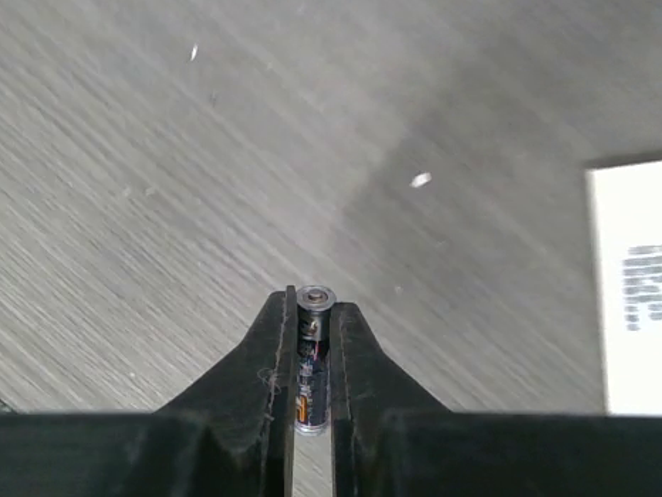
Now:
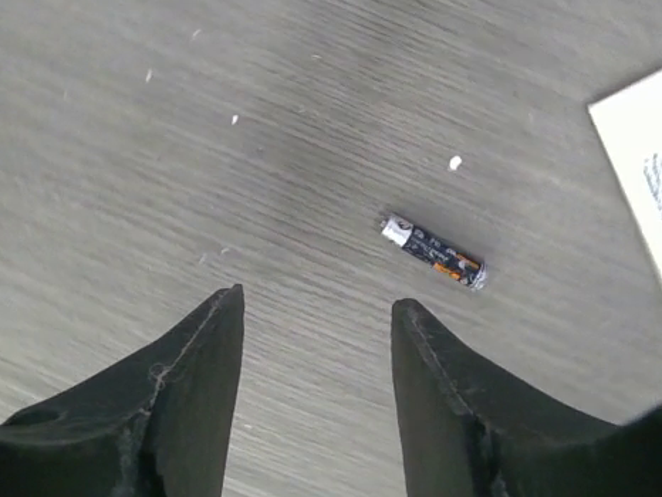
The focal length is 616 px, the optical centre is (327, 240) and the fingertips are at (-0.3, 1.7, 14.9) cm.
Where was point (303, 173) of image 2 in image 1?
[251, 137]
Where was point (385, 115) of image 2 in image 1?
[357, 101]
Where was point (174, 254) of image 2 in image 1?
[97, 178]
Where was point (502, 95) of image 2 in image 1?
[497, 121]
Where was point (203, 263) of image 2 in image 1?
[126, 197]
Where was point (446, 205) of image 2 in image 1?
[395, 221]
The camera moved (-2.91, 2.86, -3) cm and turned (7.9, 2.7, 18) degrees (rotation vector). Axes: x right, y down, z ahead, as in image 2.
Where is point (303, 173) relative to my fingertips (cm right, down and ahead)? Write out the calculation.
Same point in image 1: (251, 137)
Lens distortion: small
With the camera's turn undone = (251, 137) rotated by (-7.9, -2.7, -18) degrees = (208, 254)
Parallax in x = 208 − 303 = -95 px
Pixels from centre = 208 − 327 = -119 px
Depth = (focal length × move right − pixels from centre × move ahead) / parallax = (616 × (-2.91) − (-119) × (-3)) / (-95) = (-1792.56 − 357) / (-95) = -2149.56 / (-95) = 22.6 cm
Right of the camera = (x − centre x) × depth / focal length = (303 − 327) × 22.6 / 616 = -0.9 cm
Down from the camera = (y − centre y) × depth / focal length = (173 − 240) × 22.6 / 616 = -2.5 cm
From the fingertips = (right, down, depth) − fingertips = (-0.9, -2.5, 22.6) − (-0.3, 1.7, 14.9) = (-0.6, -4.2, 7.7) cm
Between the fingers? no
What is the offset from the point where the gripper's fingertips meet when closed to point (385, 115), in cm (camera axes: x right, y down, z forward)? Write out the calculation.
Same point in image 1: (357, 101)
Lens distortion: small
With the camera's turn undone = (357, 101) rotated by (-7.9, -2.7, -18) degrees = (298, 189)
Parallax in x = 298 − 385 = -87 px
Pixels from centre = 298 − 327 = -29 px
Depth = (focal length × move right − pixels from centre × move ahead) / parallax = (616 × (-2.91) − (-29) × (-3)) / (-87) = (-1792.56 − 87) / (-87) = -1879.56 / (-87) = 21.6 cm
Right of the camera = (x − centre x) × depth / focal length = (385 − 327) × 21.6 / 616 = 2.0 cm
Down from the camera = (y − centre y) × depth / focal length = (115 − 240) × 21.6 / 616 = -4.4 cm
From the fingertips = (right, down, depth) − fingertips = (2.0, -4.4, 21.6) − (-0.3, 1.7, 14.9) = (2.3, -6.1, 6.7) cm
Between the fingers? no
